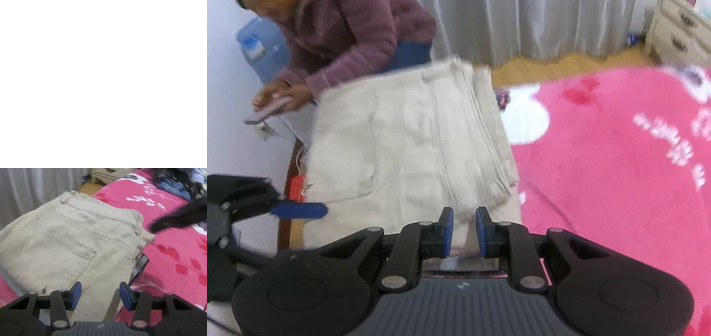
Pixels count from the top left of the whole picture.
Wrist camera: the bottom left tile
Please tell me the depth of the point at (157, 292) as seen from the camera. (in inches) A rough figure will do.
I'd estimate 11 inches.
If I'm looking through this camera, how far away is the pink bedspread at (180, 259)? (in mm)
Approximately 366 millimetres.
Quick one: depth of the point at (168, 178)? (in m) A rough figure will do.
Roughly 0.77 metres.
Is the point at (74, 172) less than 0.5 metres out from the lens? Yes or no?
No.
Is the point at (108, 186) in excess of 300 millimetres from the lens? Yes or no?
Yes.
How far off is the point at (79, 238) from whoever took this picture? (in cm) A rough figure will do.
Looks like 22 centimetres.
